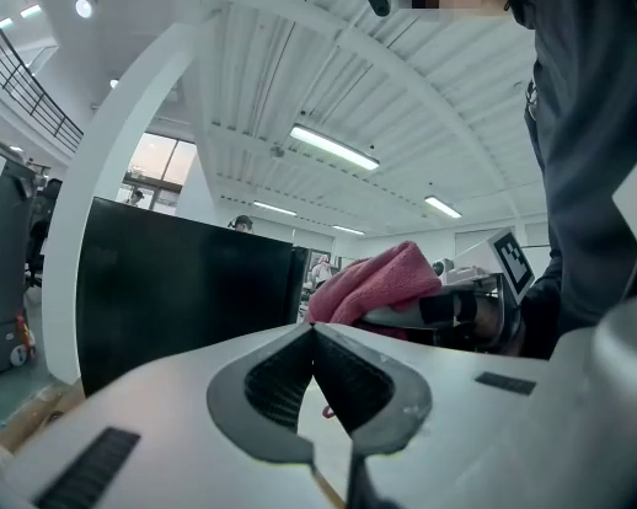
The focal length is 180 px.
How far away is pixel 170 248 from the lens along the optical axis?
24.2cm

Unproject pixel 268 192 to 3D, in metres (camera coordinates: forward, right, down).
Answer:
(4.501, -1.281, -1.592)

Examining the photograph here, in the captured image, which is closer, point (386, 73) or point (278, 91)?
point (386, 73)

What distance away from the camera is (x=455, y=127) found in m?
1.471

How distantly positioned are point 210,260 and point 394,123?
95.83 inches

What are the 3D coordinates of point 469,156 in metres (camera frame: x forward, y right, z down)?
(2.007, 2.154, -1.316)

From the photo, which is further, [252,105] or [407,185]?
[407,185]

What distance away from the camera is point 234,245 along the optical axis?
0.291 m

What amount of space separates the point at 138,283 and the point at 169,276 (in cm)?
5.3

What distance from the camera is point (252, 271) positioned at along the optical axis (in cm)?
30.9

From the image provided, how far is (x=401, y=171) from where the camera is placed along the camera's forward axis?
109.80 inches

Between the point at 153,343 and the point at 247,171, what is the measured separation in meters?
4.021

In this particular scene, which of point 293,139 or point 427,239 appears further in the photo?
point 427,239

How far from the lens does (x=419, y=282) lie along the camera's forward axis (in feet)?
0.380

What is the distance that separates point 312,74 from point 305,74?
7.4 cm

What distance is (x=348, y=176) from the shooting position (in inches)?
126.27

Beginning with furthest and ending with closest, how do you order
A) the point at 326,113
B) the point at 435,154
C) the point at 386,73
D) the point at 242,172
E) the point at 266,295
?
the point at 242,172, the point at 435,154, the point at 326,113, the point at 386,73, the point at 266,295

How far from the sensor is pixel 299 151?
270.2cm

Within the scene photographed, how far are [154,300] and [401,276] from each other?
0.339m

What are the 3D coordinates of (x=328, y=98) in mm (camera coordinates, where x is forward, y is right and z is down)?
(1613, 131, -1677)

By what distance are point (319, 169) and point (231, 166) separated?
194.6 cm

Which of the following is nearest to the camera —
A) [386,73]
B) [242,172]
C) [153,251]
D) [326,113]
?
[153,251]

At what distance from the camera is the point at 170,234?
24.1 centimetres
